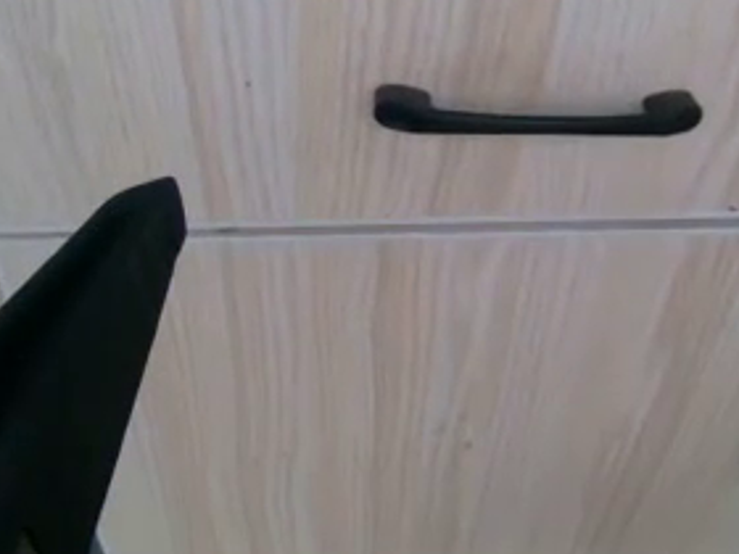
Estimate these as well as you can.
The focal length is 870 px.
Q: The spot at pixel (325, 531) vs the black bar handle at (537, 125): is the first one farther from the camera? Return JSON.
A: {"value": true}
